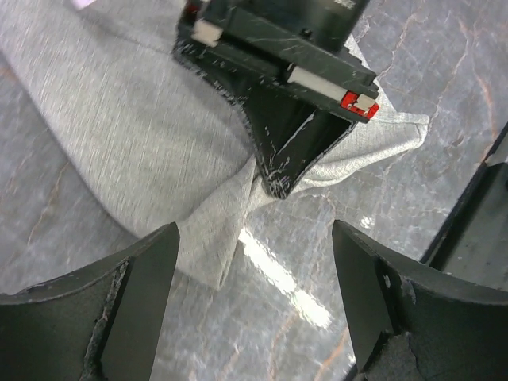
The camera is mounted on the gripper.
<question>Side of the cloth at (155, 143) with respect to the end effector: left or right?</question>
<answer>Confirmed: left.</answer>
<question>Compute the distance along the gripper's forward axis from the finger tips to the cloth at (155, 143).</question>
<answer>0.079 m from the fingertips.</answer>
